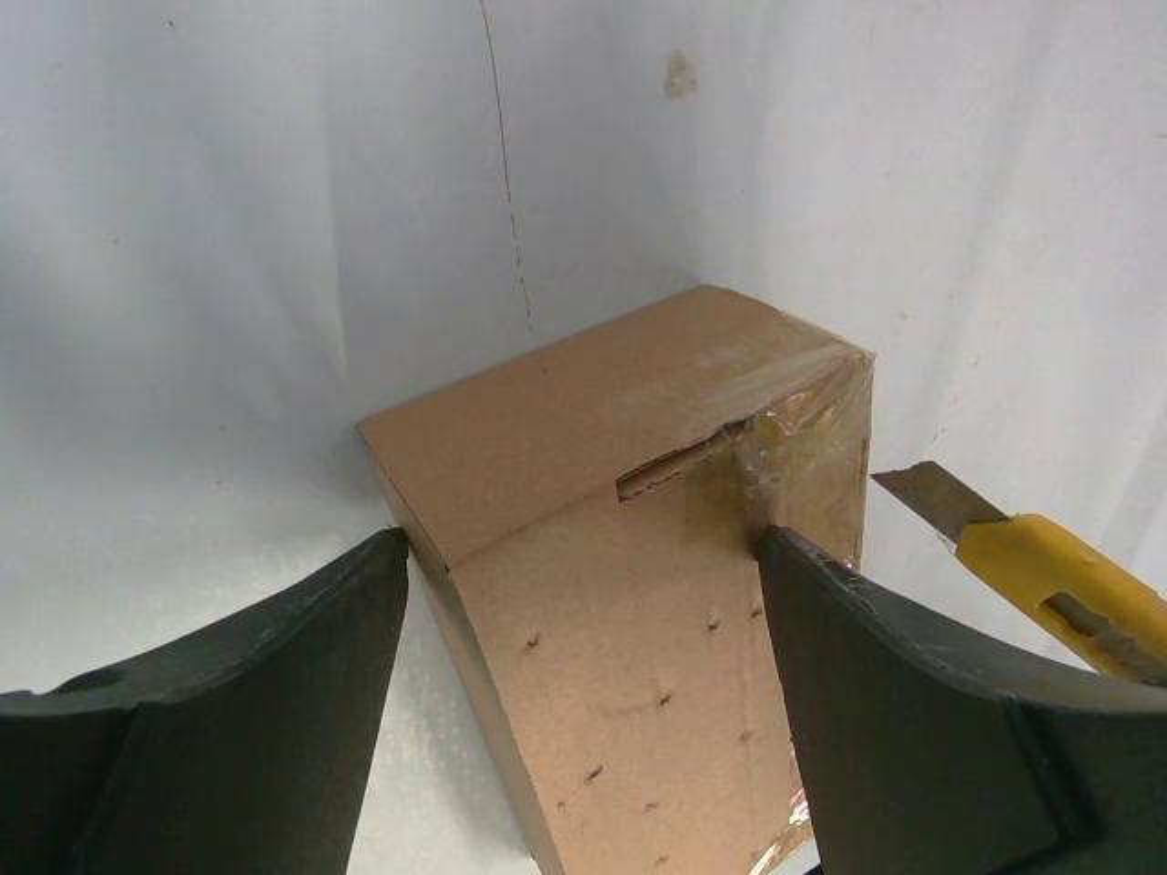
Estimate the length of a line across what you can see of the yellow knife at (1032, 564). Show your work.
Actual span ≈ 1.6 cm
Edge pixels: (1006, 598), (1062, 528)
Span in the image = √((1062 - 1006)² + (598 - 528)²) = 90 px
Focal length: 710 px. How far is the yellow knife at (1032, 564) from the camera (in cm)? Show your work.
Depth = focal length × actual span / span in the image = 710 × 1.6 / 90 = 12.6 cm
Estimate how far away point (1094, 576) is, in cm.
12.0
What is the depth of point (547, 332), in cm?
16.0
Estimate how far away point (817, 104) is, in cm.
17.2
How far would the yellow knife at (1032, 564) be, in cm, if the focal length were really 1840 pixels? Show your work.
Depth = focal length × actual span / span in the image = 1840 × 1.6 / 90 = 32.7 cm
